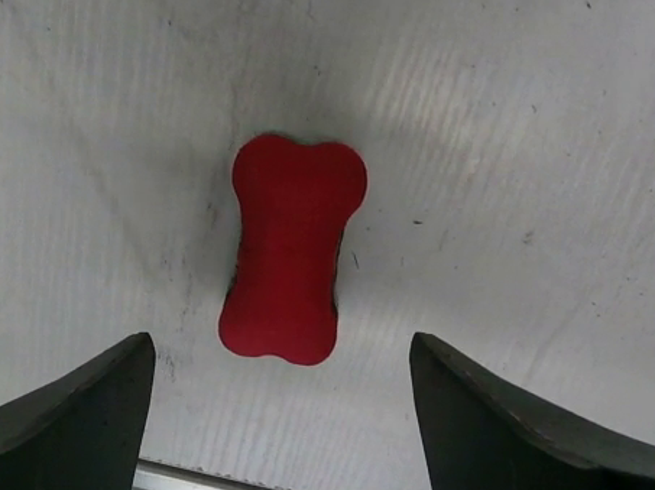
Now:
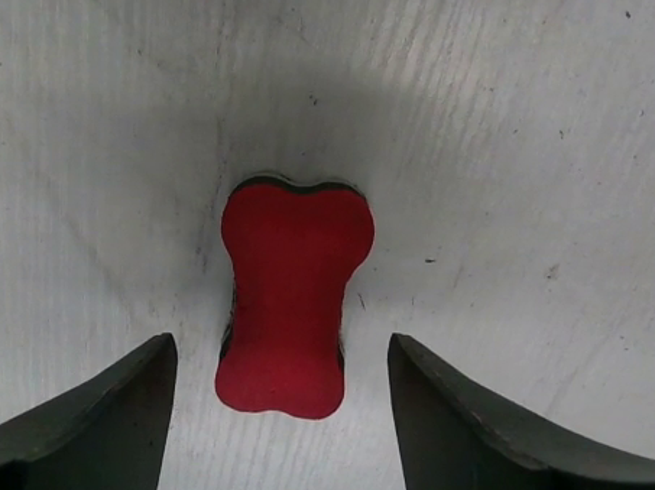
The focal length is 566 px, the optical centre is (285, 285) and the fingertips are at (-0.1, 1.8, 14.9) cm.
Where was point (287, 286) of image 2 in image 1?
[288, 230]
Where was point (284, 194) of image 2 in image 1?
[289, 146]
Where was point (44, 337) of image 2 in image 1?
[63, 285]
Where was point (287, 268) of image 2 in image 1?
[288, 212]
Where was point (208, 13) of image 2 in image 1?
out of view
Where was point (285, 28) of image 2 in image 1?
[295, 6]
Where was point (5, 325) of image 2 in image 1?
[28, 273]
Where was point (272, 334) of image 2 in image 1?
[273, 276]
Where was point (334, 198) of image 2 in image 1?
[333, 151]
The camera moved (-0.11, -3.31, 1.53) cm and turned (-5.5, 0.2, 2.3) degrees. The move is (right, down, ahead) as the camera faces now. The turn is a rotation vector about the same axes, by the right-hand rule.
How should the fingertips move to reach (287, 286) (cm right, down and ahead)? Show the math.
Same point in image 1: (288, 230)
Lens distortion: small
With the camera's turn undone = (288, 230) rotated by (5.5, -0.2, -2.3) degrees = (283, 174)
Shift in y = 174 - 286 = -112 px
Pixels from centre = 174 - 285 = -111 px
Depth = (focal length × move down - pixels from centre × move ahead) / shift = (566 × (-3.31) - (-111) × 1.53) / (-112) = (-1873.46 - (-169.83)) / (-112) = -1703.63 / (-112) = 15.2 cm
Right of the camera = (x - centre x) × depth / focal length = (287 - 285) × 15.2 / 566 = 0.1 cm
Down from the camera = (y - centre y) × depth / focal length = (286 - 285) × 15.2 / 566 = 0.0 cm
Offset = (right, down, depth) - fingertips = (0.1, 0.0, 15.2) - (-0.1, 1.8, 14.9) = (0.2, -1.8, 0.3) cm
Between the fingers? maybe
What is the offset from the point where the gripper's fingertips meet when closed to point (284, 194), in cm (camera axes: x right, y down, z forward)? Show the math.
Same point in image 1: (289, 146)
Lens distortion: small
With the camera's turn undone = (289, 146) rotated by (5.5, -0.2, -2.3) degrees = (280, 87)
Shift in y = 87 - 194 = -107 px
Pixels from centre = 87 - 285 = -198 px
Depth = (focal length × move down - pixels from centre × move ahead) / shift = (566 × (-3.31) - (-198) × 1.53) / (-107) = (-1873.46 - (-302.94)) / (-107) = -1570.52 / (-107) = 14.7 cm
Right of the camera = (x - centre x) × depth / focal length = (284 - 285) × 14.7 / 566 = 0.0 cm
Down from the camera = (y - centre y) × depth / focal length = (194 - 285) × 14.7 / 566 = -2.4 cm
Offset = (right, down, depth) - fingertips = (0.0, -2.4, 14.7) - (-0.1, 1.8, 14.9) = (0.1, -4.2, -0.2) cm
Between the fingers? no
